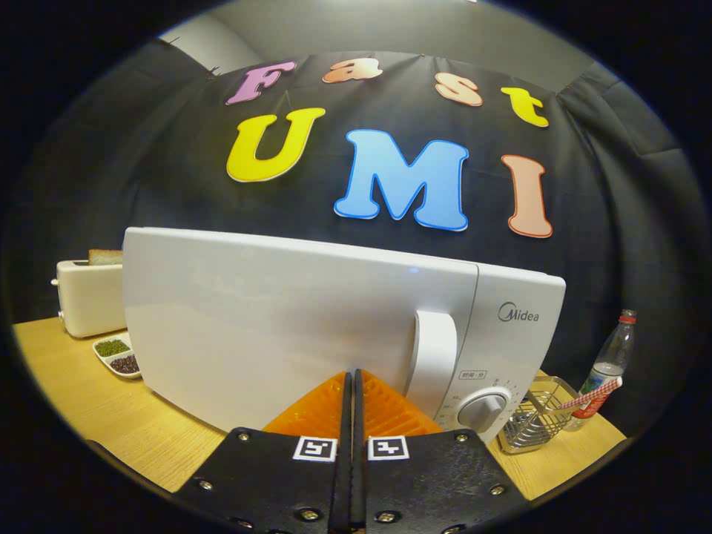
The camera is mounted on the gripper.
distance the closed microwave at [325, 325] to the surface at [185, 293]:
10.7 centimetres
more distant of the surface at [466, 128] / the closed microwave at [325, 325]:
the surface at [466, 128]
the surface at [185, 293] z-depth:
14.3 centimetres
